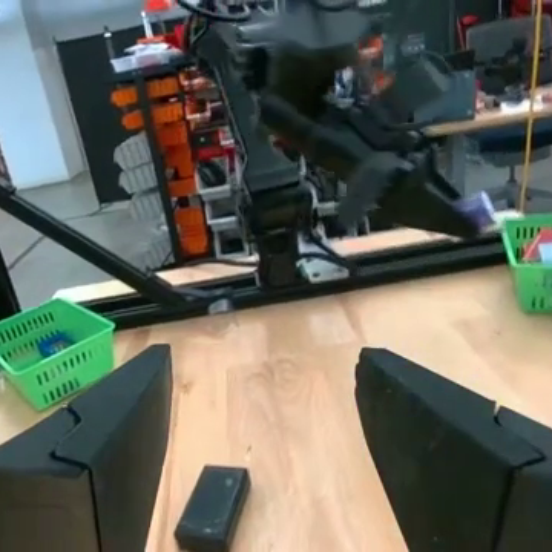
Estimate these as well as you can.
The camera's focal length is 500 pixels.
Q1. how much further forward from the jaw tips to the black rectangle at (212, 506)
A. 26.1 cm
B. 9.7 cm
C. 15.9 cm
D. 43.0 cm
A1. C

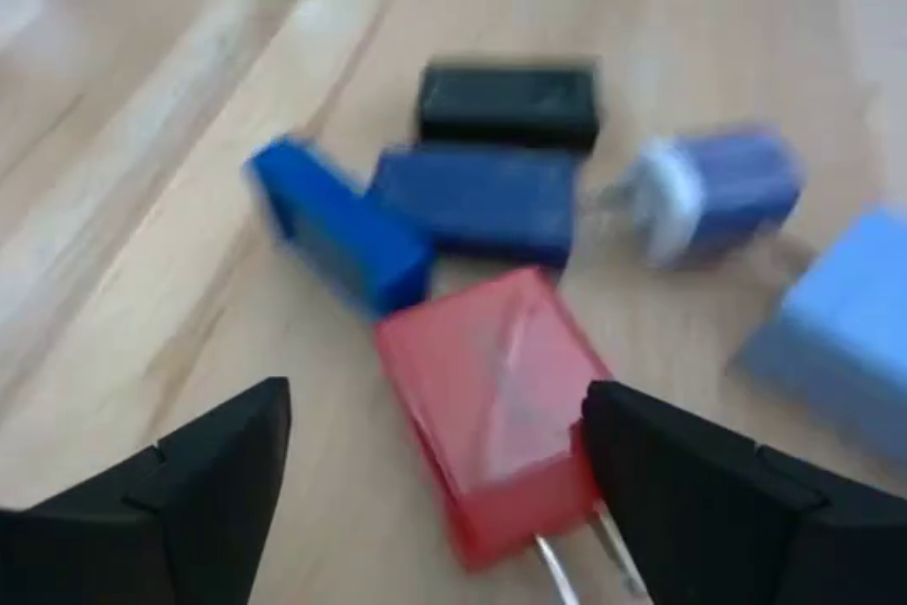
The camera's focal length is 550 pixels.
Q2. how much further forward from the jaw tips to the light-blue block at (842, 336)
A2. 0.8 cm.

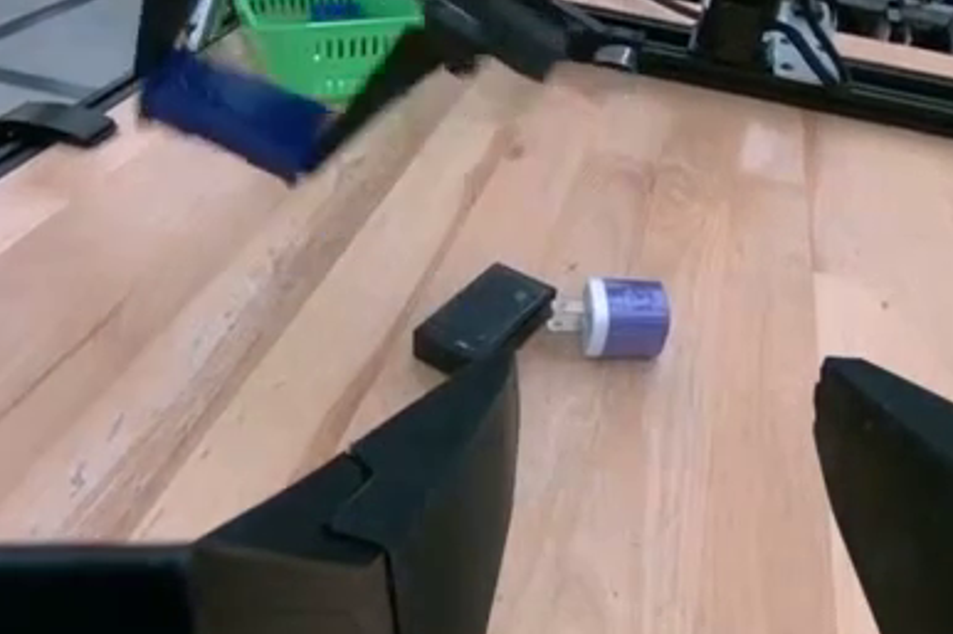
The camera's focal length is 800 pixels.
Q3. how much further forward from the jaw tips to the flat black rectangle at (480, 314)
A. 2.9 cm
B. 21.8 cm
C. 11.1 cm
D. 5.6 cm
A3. B

